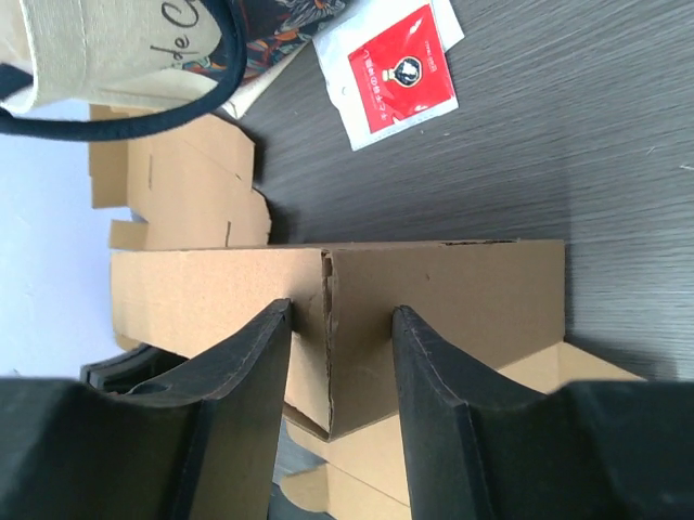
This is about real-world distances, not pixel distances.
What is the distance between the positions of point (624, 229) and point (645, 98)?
68mm

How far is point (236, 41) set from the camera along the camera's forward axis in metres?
0.25

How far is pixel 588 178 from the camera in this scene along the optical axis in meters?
0.24

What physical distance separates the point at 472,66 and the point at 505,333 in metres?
0.18

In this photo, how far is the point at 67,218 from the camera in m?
0.77

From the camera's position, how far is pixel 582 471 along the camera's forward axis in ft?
0.12

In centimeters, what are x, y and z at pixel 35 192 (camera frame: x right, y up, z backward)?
(-55.3, 11.9, -74.1)

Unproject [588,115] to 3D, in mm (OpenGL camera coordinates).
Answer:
(135, 81, -236)

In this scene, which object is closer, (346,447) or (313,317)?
(313,317)

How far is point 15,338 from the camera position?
0.71m

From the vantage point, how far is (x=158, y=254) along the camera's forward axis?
0.811ft

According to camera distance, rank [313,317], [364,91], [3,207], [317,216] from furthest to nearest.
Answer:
[3,207], [317,216], [364,91], [313,317]

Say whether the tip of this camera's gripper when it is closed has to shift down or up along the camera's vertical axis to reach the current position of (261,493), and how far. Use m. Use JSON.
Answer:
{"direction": "down", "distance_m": 0.038}

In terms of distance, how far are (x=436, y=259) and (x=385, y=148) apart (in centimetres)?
19.8

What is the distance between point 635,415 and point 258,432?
0.08 meters

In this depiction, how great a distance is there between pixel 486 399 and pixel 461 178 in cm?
25.0

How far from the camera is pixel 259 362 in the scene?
3.76 inches

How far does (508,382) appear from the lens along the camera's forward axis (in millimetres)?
80

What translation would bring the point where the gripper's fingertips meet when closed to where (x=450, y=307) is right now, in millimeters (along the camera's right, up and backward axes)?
(44, -1, -22)

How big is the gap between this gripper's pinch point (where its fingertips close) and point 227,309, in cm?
5.8

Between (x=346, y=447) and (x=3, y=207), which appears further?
(x=3, y=207)

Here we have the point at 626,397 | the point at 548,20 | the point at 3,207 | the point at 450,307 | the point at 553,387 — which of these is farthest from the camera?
the point at 3,207

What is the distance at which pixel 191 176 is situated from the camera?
0.59 meters

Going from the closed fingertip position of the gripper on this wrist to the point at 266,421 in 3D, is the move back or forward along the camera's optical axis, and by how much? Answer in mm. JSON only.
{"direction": "back", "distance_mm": 45}

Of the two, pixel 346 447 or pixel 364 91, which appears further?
pixel 346 447

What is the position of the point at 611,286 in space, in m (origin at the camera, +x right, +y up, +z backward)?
(0.150, -0.015, -0.241)

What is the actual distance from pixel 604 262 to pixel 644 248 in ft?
0.07
